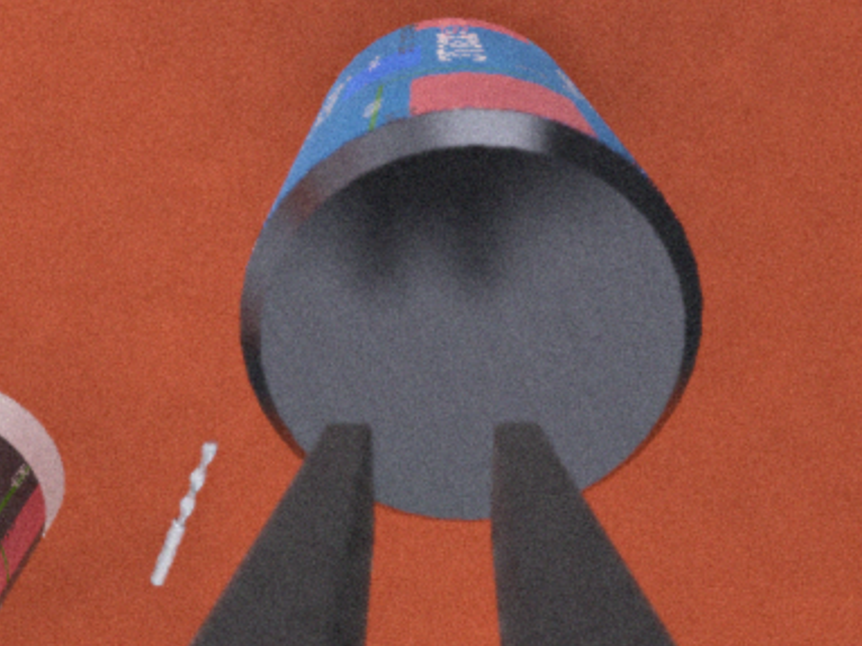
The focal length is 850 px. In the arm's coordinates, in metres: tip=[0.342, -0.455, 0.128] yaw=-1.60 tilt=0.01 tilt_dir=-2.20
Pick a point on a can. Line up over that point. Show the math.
Can: at (469, 273)
Going straight down, the gripper lands at: (430, 342)
Offset right in the image ≈ 0.006 m
Offset up in the image ≈ 0.012 m
Image right, in the arm's axes = (cos(yaw), sin(yaw)) = (cos(-1.60), sin(-1.60)) = (-0.029, -1.000)
Image up, in the arm's axes = (-sin(yaw), cos(yaw)) = (1.000, -0.029)
Move = offset right · image right + offset up · image up = 0.006 · (-0.029, -1.000) + 0.012 · (1.000, -0.029) = (0.012, -0.006) m
New position = tip + move = (0.342, -0.455) + (0.012, -0.006) = (0.354, -0.461) m
Distance to move = √(0.012² + (-0.006)²) = 0.013 m
Lined up before the move (within 0.02 m)? 0.013 < 0.02, so yes
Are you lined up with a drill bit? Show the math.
Drill bit: at (181, 518)
Going straight down, the gripper lands at: (430, 342)
Offset right in the image ≈ -0.081 m
Offset up in the image ≈ -0.120 m
Image right, in the arm's axes = (cos(yaw), sin(yaw)) = (cos(-1.60), sin(-1.60)) = (-0.029, -1.000)
Image up, in the arm's axes = (-sin(yaw), cos(yaw)) = (1.000, -0.029)
Move = offset right · image right + offset up · image up = -0.081 · (-0.029, -1.000) + (-0.120) · (1.000, -0.029) = (-0.118, 0.084) m
New position = tip + move = (0.342, -0.455) + (-0.118, 0.084) = (0.224, -0.371) m
Distance to move = √((-0.118)² + 0.084²) = 0.145 m
Lined up (within 0.02 m)? 0.145 ≥ 0.02, so no
